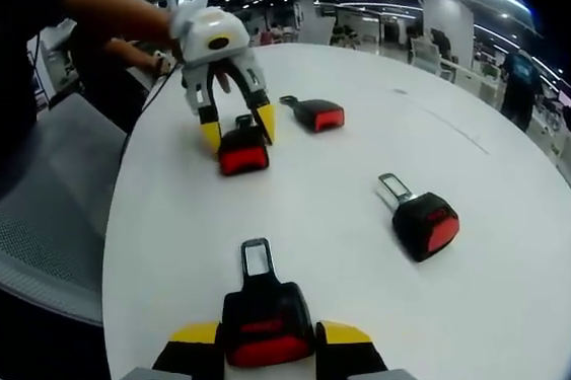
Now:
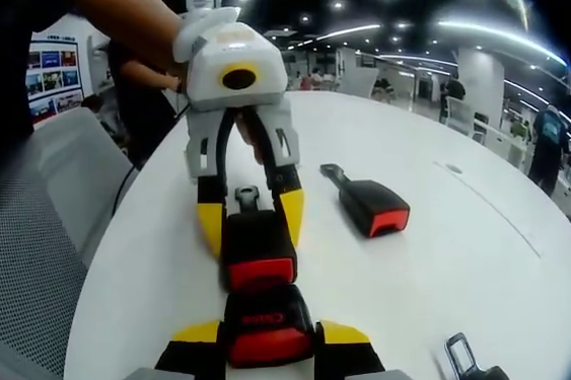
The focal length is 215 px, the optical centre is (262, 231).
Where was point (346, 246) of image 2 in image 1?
[301, 139]
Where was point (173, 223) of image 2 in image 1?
[175, 152]
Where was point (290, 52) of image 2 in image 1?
[246, 10]
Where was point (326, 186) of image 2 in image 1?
[285, 110]
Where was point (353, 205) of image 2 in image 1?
[303, 115]
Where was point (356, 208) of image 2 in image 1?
[306, 116]
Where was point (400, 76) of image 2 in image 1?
[363, 22]
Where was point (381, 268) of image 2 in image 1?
[328, 147]
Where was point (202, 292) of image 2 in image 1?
[206, 179]
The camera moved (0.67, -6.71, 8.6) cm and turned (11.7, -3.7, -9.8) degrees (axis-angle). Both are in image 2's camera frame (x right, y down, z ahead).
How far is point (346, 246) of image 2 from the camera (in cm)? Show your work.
Same point in image 1: (301, 139)
Lens distortion: too large to triangulate
Depth ≈ 18.2 cm
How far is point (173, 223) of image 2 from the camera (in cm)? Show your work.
Same point in image 1: (175, 152)
Lens distortion: too large to triangulate
Depth ≈ 23.3 cm
